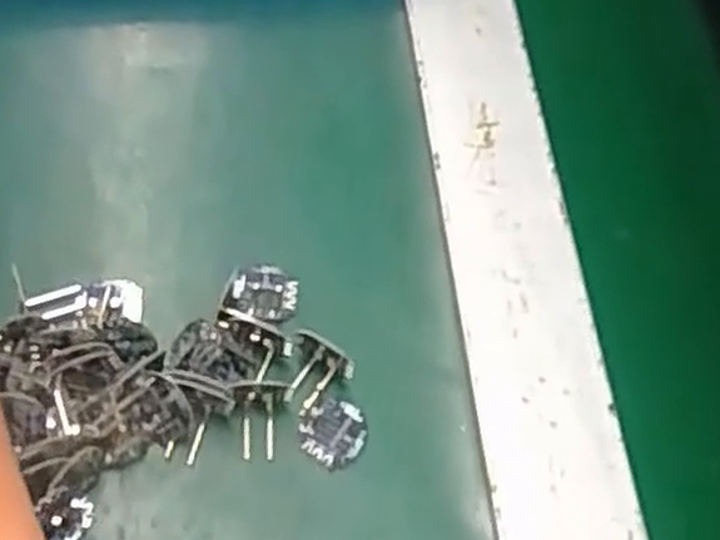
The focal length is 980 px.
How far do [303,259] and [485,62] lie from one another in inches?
5.25

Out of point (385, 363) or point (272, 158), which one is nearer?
point (385, 363)

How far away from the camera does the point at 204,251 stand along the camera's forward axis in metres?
0.37

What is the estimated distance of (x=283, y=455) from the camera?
1.092 ft

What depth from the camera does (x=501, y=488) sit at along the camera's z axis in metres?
0.34

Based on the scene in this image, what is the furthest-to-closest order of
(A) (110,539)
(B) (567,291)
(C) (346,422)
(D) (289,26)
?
(D) (289,26) > (B) (567,291) > (C) (346,422) > (A) (110,539)

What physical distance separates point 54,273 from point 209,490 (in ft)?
0.33

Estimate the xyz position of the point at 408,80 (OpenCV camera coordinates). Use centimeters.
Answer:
(2.0, -8.0, 42.4)

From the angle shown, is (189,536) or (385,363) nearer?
(189,536)

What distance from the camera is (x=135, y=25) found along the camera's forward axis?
0.43 metres

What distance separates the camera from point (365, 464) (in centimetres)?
33.5

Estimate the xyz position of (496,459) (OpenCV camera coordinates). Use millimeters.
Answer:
(46, 65, 341)

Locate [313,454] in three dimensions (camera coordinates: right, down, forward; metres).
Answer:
(-0.016, 0.063, 0.335)

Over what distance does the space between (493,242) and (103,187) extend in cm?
15.5

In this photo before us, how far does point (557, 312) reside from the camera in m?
0.38

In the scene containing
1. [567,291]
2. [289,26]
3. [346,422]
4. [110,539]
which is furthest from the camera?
[289,26]

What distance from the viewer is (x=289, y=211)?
0.38 meters

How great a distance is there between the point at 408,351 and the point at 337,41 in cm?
15.5

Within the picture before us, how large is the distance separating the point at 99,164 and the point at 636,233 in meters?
0.22

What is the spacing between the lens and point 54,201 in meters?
0.37

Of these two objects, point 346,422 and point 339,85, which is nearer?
point 346,422

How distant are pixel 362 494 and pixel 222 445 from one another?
50 millimetres

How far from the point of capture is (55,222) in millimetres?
366
